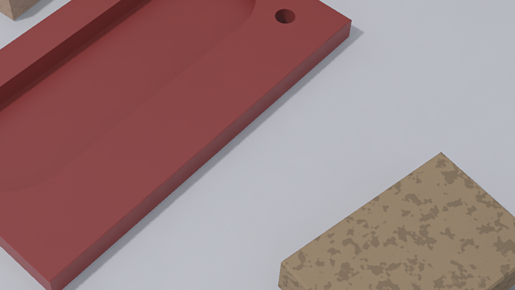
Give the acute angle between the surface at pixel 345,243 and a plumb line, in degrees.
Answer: 90°.
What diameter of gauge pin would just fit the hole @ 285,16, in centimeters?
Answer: 1 cm.
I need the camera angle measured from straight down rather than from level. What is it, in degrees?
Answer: 36°.
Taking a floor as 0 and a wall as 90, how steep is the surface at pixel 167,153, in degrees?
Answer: 0°.
